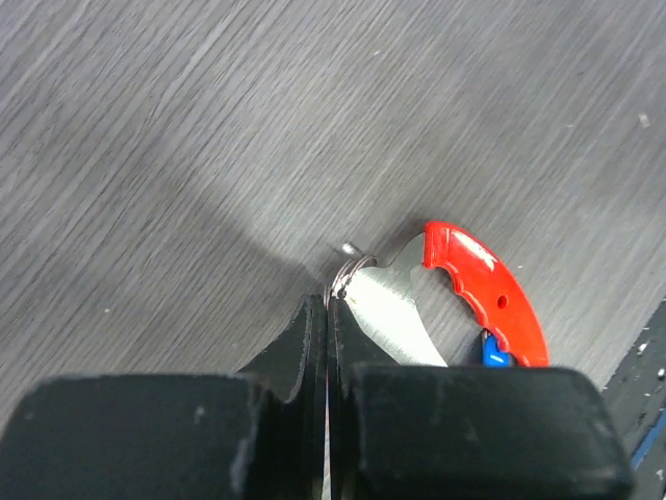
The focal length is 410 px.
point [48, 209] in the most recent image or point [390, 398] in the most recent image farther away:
Point [48, 209] in the most recent image.
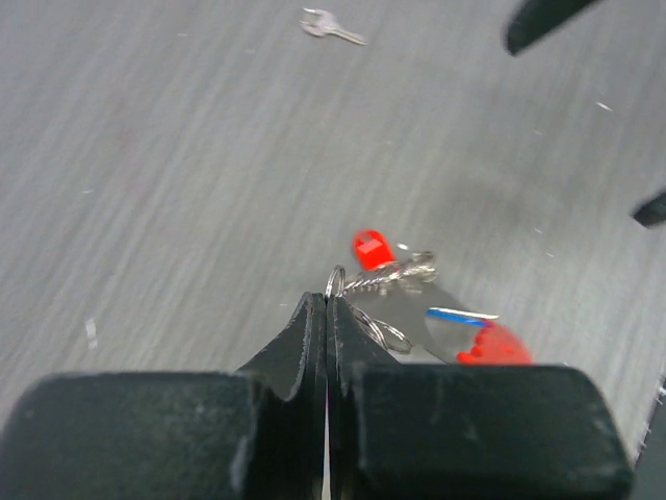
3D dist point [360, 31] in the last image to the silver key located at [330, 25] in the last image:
1.0 in.
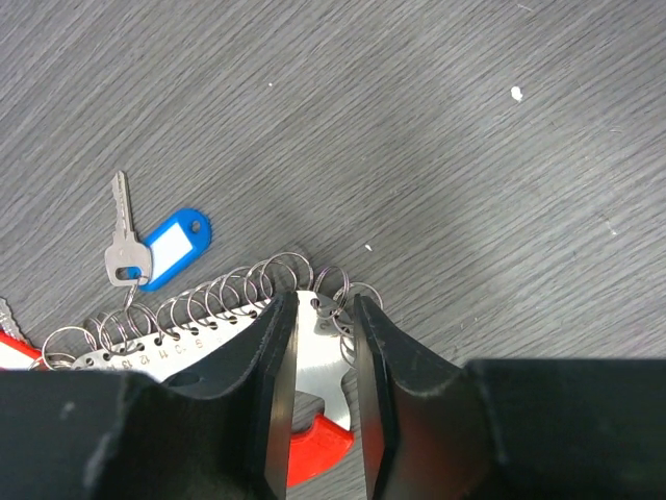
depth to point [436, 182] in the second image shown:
11.9 in.
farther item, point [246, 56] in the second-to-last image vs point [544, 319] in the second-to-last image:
Point [246, 56] in the second-to-last image.
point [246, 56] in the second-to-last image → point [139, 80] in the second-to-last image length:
3.6 in.
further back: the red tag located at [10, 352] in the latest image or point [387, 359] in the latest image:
The red tag located at [10, 352] in the latest image.
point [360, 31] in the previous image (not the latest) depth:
13.1 in.
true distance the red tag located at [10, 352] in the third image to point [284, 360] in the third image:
7.5 in.
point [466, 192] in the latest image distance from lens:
6.3 in.
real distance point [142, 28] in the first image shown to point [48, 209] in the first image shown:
2.7 in.
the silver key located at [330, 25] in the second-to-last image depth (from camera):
13.2 in.
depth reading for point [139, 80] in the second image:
13.3 in.
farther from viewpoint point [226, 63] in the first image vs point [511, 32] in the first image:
Point [511, 32] in the first image.
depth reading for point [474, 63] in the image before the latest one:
12.6 in.
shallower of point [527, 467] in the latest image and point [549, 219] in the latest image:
Point [527, 467] in the latest image.
